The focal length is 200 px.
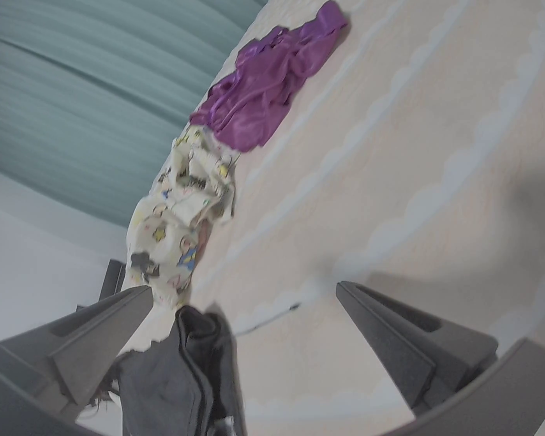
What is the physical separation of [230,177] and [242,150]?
0.147 feet

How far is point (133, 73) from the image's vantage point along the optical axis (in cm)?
99.6

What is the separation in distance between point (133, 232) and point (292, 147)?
0.251 m

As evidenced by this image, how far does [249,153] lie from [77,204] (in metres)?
2.738

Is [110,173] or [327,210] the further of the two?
[110,173]

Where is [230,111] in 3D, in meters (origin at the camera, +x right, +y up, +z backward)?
(-0.055, 0.144, -0.245)

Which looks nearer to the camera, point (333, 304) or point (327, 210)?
point (333, 304)

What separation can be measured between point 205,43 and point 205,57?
0.098 metres

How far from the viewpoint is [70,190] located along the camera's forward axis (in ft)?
5.184

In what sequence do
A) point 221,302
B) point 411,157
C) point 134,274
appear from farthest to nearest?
point 134,274, point 221,302, point 411,157

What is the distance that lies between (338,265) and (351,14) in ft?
0.978

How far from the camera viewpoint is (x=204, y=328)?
0.600 ft

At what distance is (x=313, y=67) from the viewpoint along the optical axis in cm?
20.3

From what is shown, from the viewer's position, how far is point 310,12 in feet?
0.875

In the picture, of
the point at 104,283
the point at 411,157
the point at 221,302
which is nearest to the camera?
the point at 411,157

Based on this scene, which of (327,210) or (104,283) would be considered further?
(104,283)

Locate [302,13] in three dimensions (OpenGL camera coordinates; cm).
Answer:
(8.3, 41.1, -29.1)

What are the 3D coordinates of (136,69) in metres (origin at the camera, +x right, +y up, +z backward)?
(-0.952, 1.050, -0.983)

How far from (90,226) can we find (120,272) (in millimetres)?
687

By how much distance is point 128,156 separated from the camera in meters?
1.499

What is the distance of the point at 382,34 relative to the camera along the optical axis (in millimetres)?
139

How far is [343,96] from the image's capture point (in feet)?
0.545

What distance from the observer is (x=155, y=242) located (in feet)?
0.836
